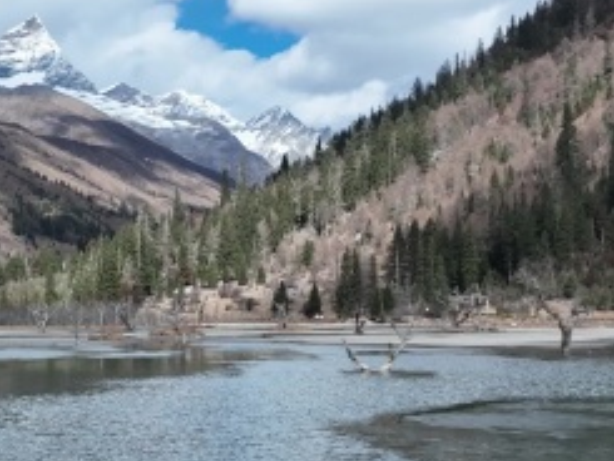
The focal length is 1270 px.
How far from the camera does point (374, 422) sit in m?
68.8

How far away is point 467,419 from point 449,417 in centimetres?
177

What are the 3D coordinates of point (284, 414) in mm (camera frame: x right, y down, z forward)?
(-1342, 10683, 73531)

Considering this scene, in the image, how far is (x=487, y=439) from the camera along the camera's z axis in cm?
6066

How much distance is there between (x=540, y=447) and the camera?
190ft

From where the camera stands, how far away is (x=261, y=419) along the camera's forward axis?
70.5m

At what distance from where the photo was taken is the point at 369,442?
5947cm

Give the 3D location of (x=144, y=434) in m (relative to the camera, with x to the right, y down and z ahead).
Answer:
(-8.09, 10.19, 62.39)

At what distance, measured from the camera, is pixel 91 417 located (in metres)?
72.2

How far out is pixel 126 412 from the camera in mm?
75267

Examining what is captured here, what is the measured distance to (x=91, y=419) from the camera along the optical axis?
70.7 m

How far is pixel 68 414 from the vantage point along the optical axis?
73793 millimetres

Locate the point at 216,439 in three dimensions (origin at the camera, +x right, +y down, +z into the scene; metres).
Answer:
(-4.32, 10.06, 60.49)
